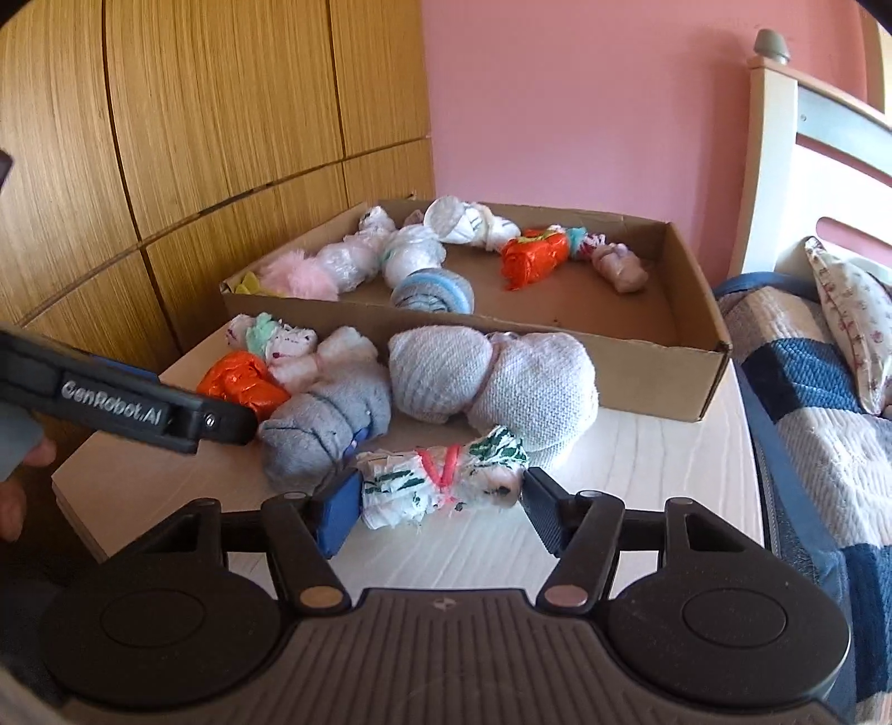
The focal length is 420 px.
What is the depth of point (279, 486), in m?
0.17
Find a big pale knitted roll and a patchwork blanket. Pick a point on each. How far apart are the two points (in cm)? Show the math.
Big pale knitted roll: at (531, 383), depth ≈ 15.9 cm
Patchwork blanket: at (800, 373), depth ≈ 39.3 cm
Gap in the image plane ≈ 42.9 cm
Depth gap = 39.3 - 15.9 = 23.4 cm
Total distance = √(gap in the image plane² + depth gap²) = √(42.9² + 23.4²) = 48.9 cm
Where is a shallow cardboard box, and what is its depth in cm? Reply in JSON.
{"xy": [655, 348], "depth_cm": 17.0}
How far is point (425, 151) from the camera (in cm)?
72.9
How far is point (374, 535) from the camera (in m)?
0.15
